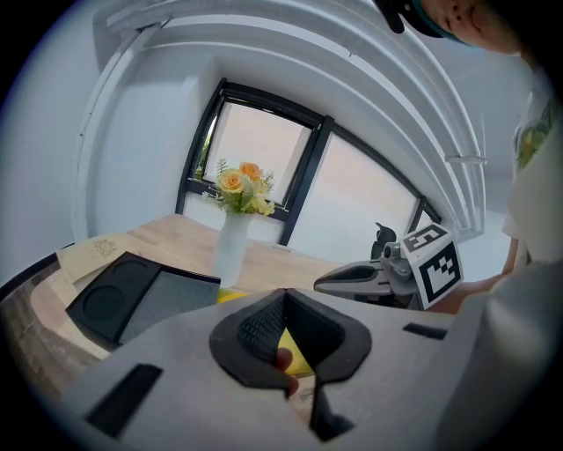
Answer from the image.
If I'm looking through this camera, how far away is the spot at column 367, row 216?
127.5 centimetres
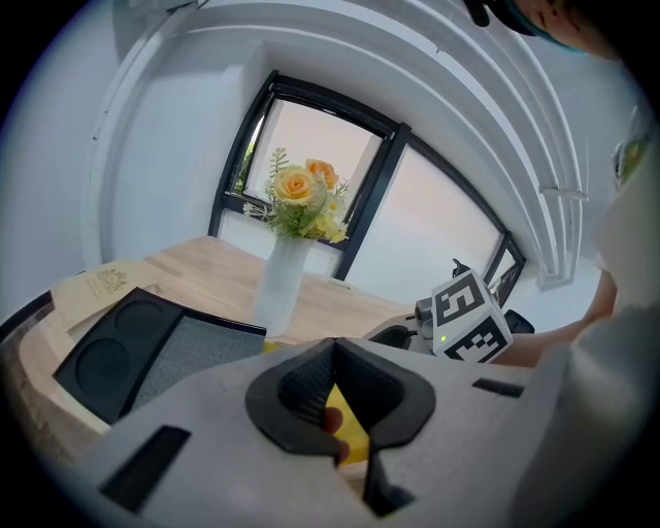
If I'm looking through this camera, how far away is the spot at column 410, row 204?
103.2 centimetres
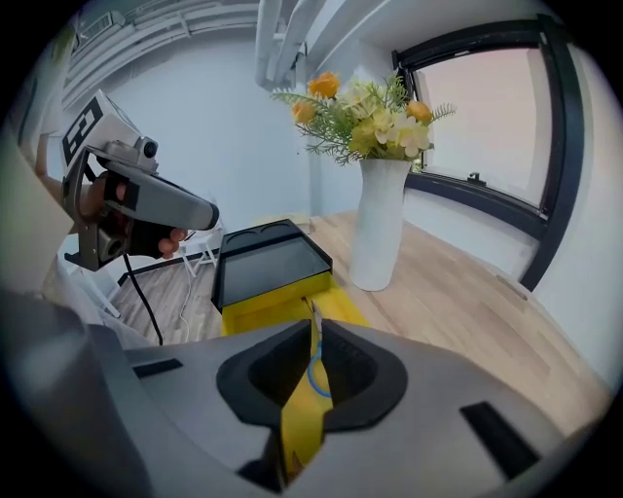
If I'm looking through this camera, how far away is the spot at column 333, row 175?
122.7 centimetres
